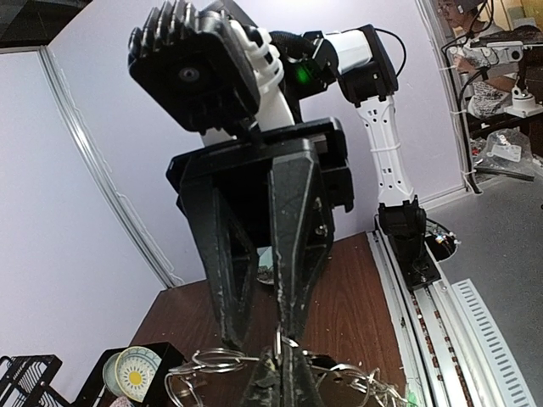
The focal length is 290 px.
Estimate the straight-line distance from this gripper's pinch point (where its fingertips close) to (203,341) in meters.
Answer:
0.594

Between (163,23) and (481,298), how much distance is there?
538 mm

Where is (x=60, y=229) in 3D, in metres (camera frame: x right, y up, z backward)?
(-0.596, -0.047, -0.619)

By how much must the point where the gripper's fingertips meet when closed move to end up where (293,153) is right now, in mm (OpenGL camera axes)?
(5, 79, -36)

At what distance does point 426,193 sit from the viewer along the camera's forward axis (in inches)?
28.06

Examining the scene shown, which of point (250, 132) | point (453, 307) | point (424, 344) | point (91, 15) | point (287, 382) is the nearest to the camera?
point (287, 382)

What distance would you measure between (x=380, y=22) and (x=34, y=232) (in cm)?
98.8

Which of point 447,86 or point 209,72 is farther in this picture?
point 447,86

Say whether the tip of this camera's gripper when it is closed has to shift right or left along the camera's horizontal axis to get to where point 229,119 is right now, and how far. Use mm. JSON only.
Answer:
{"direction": "left", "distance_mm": 22}

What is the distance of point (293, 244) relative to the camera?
113mm

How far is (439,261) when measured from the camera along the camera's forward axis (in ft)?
1.677

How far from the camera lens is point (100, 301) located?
670 mm

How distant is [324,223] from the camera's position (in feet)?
0.495

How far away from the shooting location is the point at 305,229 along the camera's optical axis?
11.6 centimetres

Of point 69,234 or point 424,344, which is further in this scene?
point 69,234

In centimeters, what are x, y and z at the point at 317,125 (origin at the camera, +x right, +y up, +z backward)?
(1.9, 4.4, -13.9)

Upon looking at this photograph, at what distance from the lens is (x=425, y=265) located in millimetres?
512

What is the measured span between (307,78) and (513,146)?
80.2 cm

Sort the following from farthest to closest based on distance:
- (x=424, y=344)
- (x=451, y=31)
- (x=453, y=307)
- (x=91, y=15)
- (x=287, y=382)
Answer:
(x=91, y=15) > (x=451, y=31) > (x=453, y=307) > (x=424, y=344) > (x=287, y=382)

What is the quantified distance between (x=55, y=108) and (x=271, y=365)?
0.998 metres

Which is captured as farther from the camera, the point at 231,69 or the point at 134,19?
the point at 134,19

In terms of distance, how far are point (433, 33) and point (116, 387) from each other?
3.417 feet

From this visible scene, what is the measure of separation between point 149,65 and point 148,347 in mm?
633

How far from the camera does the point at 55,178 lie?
639 mm

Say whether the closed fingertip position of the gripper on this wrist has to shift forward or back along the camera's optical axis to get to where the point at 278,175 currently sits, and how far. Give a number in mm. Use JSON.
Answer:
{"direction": "forward", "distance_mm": 31}

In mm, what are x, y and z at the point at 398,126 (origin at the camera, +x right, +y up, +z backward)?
(295, 212, -647)

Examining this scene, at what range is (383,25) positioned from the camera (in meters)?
0.539
